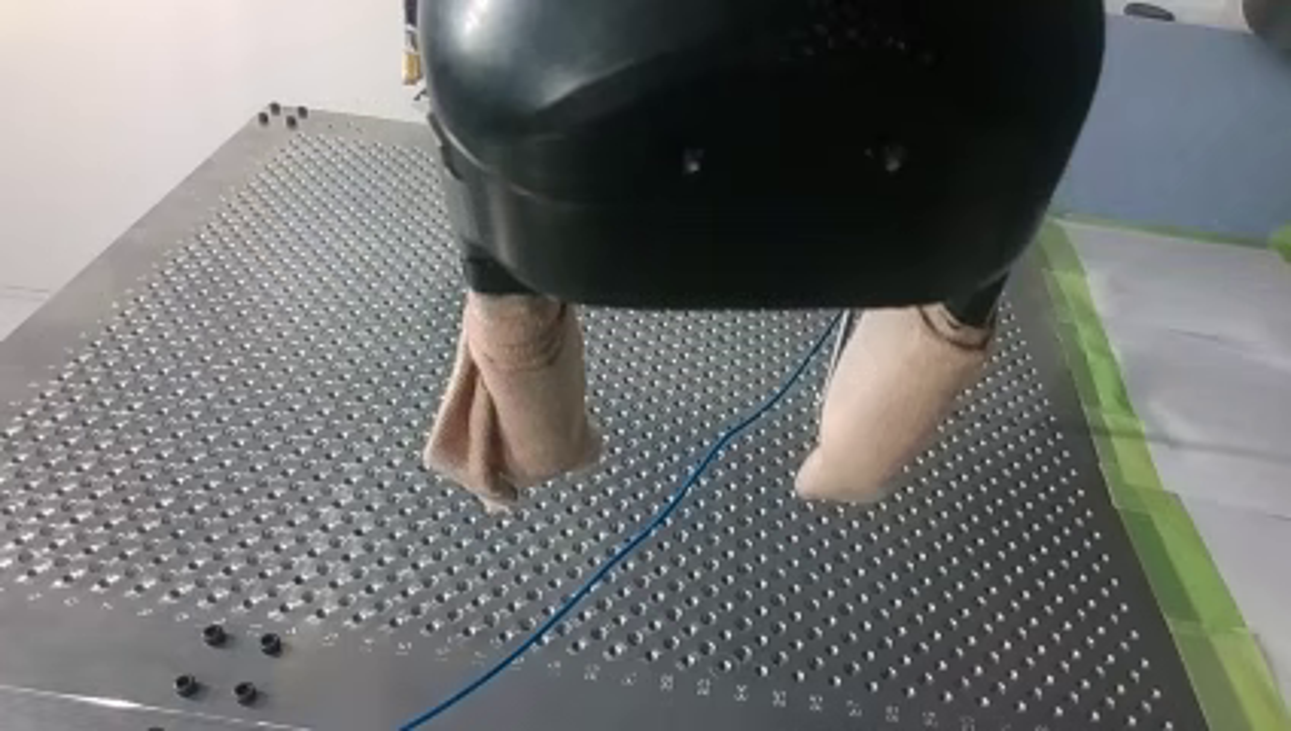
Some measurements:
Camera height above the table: 16.7 inches
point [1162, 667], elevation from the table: 0.0 inches
